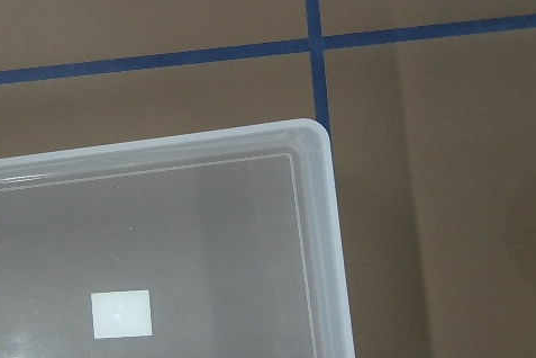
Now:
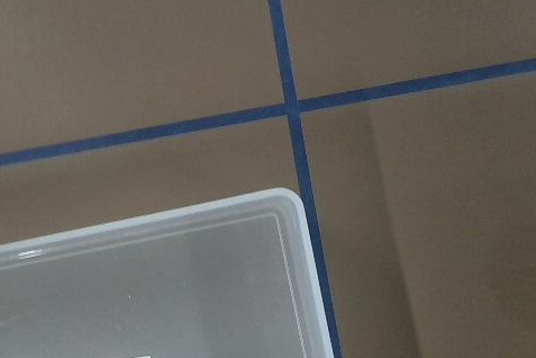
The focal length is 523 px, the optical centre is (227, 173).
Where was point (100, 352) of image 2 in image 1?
[97, 283]
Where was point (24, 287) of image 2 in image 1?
[20, 211]
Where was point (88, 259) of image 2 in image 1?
[89, 187]
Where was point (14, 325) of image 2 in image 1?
[8, 250]
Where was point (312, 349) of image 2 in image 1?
[316, 294]
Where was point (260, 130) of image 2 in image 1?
[280, 64]
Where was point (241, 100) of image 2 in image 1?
[262, 31]
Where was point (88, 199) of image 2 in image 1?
[93, 124]
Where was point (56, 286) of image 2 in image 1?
[55, 212]
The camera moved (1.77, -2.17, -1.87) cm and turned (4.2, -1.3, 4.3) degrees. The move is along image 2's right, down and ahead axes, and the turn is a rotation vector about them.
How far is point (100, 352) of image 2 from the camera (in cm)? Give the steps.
Match in image 1: (97, 283)
Lens distortion: small
Without the rotation = (97, 283) rotated by (-4.2, 1.3, -4.3) degrees = (117, 332)
Parallax in y = 332 - 352 = -20 px
Pixels from centre = 332 - 173 = 159 px
Depth = (focal length * move down - pixels from centre * move ahead) / parallax = (523 * (-2.17) - 159 * (-1.87)) / (-20) = (-1134.91 - (-297.33)) / (-20) = -837.58 / (-20) = 41.9 cm
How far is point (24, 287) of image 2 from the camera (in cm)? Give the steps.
Match in image 1: (20, 211)
Lens distortion: small
Without the rotation = (20, 211) rotated by (-4.2, 1.3, -4.3) degrees = (37, 264)
Parallax in y = 264 - 287 = -23 px
Pixels from centre = 264 - 173 = 91 px
Depth = (focal length * move down - pixels from centre * move ahead) / parallax = (523 * (-2.17) - 91 * (-1.87)) / (-23) = (-1134.91 - (-170.17)) / (-23) = -964.74 / (-23) = 41.9 cm
